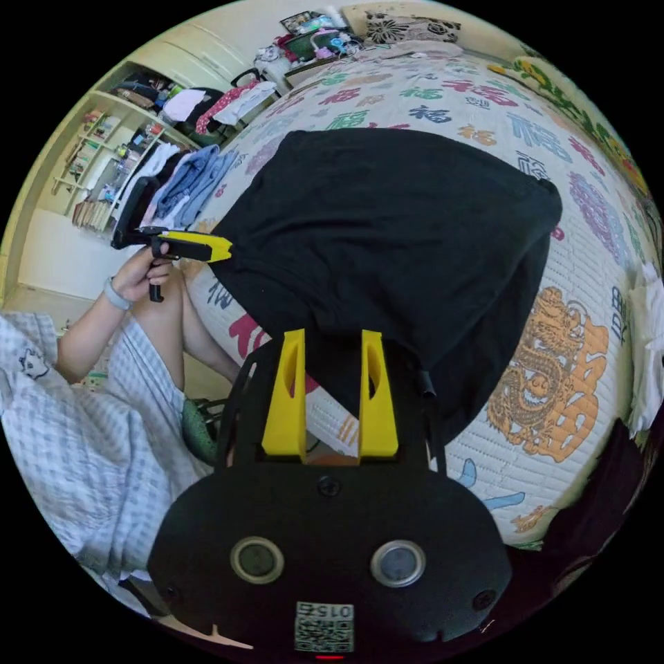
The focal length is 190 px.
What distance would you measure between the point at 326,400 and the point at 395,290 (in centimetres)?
13.7

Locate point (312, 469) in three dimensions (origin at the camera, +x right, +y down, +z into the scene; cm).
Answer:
(-0.6, 3.8, 4.8)

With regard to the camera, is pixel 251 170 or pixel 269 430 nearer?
pixel 269 430

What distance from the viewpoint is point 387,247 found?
0.187 m

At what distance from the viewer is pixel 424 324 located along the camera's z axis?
0.539ft

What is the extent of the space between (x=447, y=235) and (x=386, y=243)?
2.57 inches

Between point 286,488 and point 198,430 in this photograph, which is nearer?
point 286,488

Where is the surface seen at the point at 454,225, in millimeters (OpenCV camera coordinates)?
(126, -117, 161)

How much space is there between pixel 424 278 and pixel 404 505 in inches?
6.99

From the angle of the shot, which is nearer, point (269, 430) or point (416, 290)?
point (269, 430)

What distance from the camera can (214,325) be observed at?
0.319m

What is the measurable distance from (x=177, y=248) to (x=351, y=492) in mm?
342

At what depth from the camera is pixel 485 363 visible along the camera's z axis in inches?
5.57

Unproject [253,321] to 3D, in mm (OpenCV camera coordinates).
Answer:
(-114, -22, 264)

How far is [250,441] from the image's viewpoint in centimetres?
6.0

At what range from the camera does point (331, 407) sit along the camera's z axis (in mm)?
205

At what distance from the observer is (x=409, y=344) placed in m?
0.169

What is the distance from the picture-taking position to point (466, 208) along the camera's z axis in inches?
6.13

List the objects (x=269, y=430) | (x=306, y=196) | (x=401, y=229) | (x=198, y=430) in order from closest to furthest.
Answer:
(x=269, y=430)
(x=401, y=229)
(x=306, y=196)
(x=198, y=430)

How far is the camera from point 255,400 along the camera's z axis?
0.244ft

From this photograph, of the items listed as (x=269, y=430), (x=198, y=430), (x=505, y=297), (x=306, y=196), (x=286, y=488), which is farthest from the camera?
(x=198, y=430)

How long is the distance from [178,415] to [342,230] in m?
0.453

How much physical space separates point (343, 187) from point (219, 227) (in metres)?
0.260
